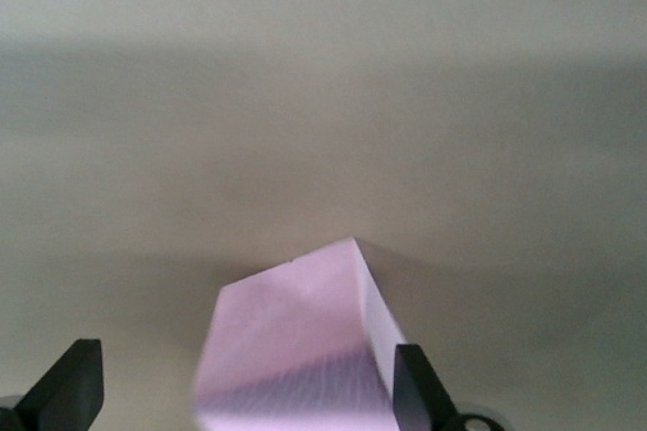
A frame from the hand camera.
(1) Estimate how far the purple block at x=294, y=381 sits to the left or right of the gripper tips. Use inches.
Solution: right by 0.6 in
